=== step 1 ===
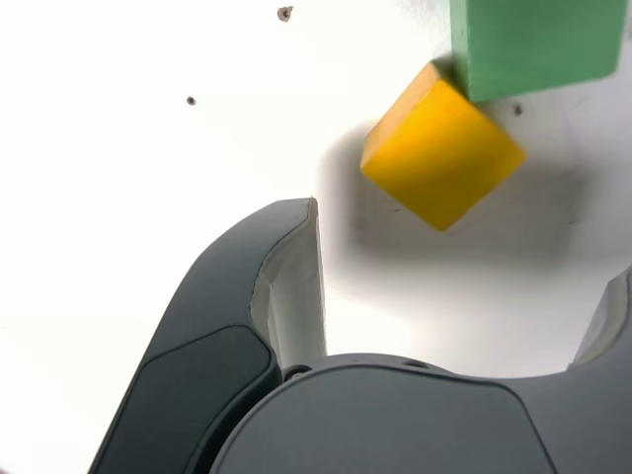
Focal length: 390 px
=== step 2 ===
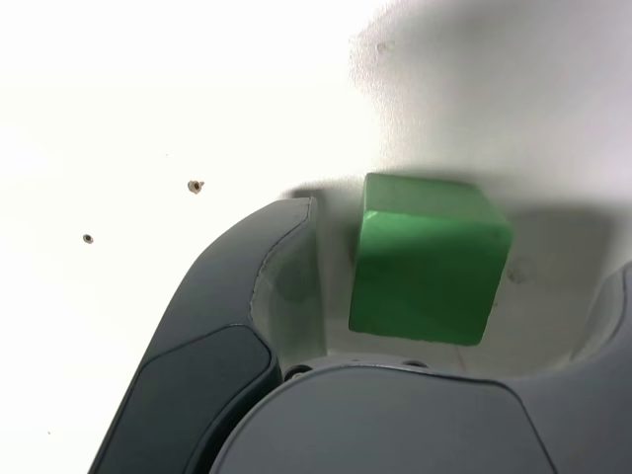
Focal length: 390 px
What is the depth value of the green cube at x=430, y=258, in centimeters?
10.6 cm.

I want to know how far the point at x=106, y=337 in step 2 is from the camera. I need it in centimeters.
18.8 cm.

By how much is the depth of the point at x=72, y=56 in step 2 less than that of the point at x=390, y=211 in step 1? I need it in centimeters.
5.3 cm.

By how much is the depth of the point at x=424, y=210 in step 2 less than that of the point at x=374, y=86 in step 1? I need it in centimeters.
5.3 cm.

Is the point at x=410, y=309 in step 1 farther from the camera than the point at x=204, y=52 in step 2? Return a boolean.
True

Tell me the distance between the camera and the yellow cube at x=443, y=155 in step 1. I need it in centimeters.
13.1 cm.

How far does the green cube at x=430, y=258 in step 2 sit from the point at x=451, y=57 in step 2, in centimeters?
6.5 cm.

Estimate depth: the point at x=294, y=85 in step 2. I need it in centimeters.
13.0 cm.

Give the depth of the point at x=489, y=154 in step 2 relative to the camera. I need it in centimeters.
13.0 cm.

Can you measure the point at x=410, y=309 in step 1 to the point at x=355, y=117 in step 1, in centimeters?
11.2 cm.

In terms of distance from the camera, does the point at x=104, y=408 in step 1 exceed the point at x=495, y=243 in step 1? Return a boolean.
True

